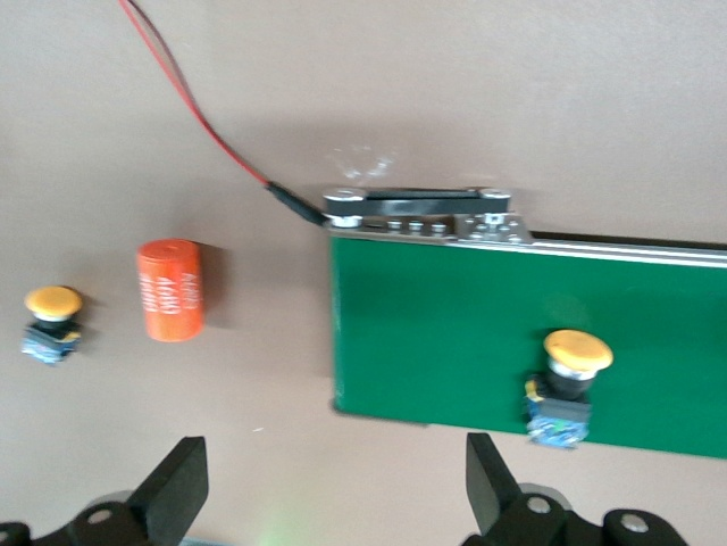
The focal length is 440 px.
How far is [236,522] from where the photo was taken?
1.807 feet

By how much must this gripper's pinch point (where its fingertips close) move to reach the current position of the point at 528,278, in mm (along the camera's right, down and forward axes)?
(113, -62, 116)

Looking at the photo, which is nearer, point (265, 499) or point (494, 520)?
point (494, 520)

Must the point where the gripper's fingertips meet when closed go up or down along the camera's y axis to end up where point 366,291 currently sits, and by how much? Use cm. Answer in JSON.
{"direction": "up", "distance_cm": 5.3}

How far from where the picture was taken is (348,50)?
1.002 feet

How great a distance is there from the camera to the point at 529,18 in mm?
281

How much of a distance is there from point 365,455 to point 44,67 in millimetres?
451

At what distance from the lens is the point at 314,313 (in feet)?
1.319

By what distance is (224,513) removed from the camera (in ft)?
1.794

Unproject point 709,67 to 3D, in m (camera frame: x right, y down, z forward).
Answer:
(0.216, -0.133, 0.276)

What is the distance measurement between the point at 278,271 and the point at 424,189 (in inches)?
5.75

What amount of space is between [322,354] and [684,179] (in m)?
0.322

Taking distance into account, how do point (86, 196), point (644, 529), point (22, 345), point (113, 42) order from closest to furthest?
1. point (644, 529)
2. point (113, 42)
3. point (86, 196)
4. point (22, 345)

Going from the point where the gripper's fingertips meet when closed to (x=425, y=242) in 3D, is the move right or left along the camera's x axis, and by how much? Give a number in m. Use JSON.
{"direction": "right", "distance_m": 0.048}

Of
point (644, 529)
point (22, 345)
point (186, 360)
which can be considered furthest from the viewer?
point (22, 345)

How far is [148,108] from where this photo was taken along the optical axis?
0.346m

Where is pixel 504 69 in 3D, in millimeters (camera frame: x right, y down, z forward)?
(93, -140, 295)

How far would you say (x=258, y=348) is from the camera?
43.0 centimetres

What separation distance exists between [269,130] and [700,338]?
0.330 metres

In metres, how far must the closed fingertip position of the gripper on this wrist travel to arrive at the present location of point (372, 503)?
0.384

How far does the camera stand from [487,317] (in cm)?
29.6

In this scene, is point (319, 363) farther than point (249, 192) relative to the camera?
Yes

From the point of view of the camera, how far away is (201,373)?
0.455 meters

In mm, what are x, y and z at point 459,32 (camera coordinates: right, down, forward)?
(61, -163, 290)

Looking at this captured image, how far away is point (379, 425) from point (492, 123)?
30.2cm

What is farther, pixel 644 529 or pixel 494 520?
pixel 494 520

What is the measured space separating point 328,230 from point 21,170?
304 mm
